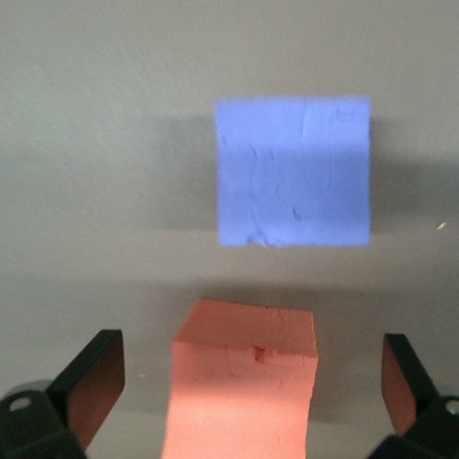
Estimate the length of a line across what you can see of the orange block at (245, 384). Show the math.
Physical span ≈ 6.0 cm
Edges: (170, 377), (312, 391)
Span in the image = √((312 - 170)² + (391 - 377)²) = 143 px
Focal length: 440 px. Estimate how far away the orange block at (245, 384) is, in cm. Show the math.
Depth = focal length × physical span / span in the image = 440 × 6.0 / 143 = 18.5 cm
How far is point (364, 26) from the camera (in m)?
0.228
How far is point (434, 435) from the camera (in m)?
0.093
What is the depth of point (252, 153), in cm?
17.4
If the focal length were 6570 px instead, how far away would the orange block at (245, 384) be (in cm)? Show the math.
Depth = focal length × physical span / span in the image = 6570 × 6.0 / 143 = 275.7 cm
